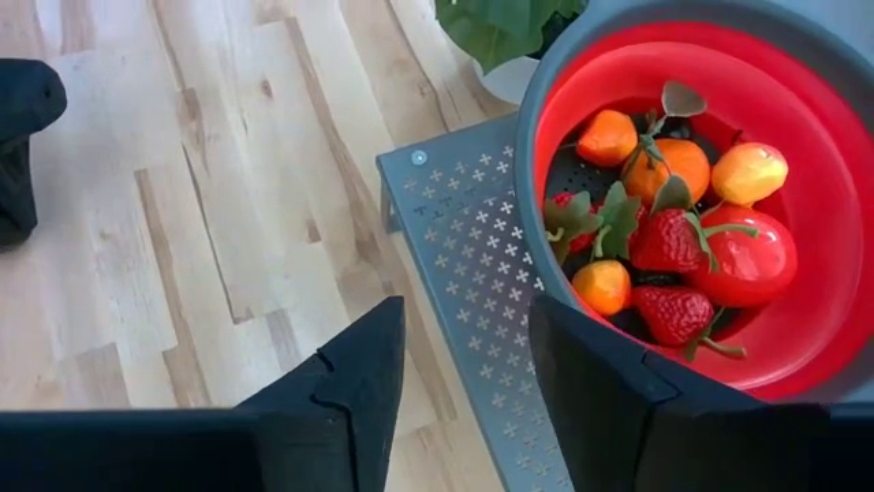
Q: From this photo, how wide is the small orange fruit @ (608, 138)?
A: 2.8 cm
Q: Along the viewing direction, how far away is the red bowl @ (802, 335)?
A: 21.2 cm
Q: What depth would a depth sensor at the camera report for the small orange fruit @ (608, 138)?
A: 24.3 cm
